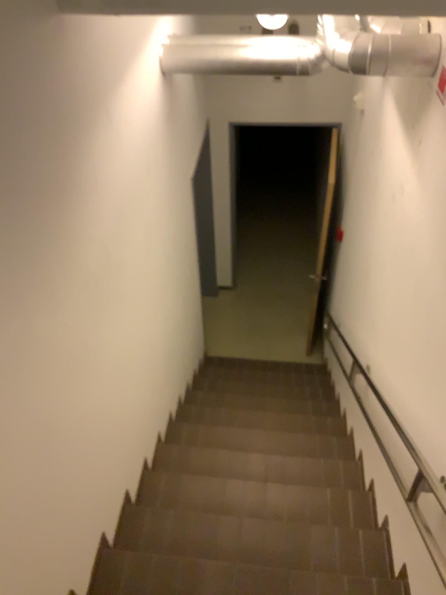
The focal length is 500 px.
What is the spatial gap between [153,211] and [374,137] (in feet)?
4.70

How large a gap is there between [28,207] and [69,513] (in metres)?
1.02

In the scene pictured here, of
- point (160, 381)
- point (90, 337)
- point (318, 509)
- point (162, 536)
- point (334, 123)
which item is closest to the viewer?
point (90, 337)

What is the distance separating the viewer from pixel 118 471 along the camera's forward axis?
7.16 ft

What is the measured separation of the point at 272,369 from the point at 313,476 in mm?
1807

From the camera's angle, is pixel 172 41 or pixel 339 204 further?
pixel 339 204

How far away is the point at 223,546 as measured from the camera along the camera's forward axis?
82.6 inches

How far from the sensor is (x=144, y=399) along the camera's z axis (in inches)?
102

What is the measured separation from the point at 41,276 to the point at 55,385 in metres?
0.34

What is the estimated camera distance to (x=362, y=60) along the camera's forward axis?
73.0 inches

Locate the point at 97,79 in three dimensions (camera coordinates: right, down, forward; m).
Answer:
(-0.43, -0.73, 1.71)

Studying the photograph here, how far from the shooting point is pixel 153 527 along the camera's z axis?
7.24 ft

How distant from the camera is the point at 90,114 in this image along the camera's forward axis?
5.48 ft

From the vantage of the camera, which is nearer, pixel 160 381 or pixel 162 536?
pixel 162 536

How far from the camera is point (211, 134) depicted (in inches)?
179

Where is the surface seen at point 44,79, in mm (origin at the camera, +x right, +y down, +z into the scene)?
(-473, -564, 1331)

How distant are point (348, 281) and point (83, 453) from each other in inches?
102

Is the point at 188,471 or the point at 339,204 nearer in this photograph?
the point at 188,471

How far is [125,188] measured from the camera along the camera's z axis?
2107mm

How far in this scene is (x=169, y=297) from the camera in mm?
3010

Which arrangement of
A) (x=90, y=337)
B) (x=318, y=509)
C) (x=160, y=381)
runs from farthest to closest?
(x=160, y=381) → (x=318, y=509) → (x=90, y=337)

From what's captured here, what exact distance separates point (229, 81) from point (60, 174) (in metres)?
3.15

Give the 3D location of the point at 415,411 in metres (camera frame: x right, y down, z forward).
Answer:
(0.71, 0.44, 1.83)
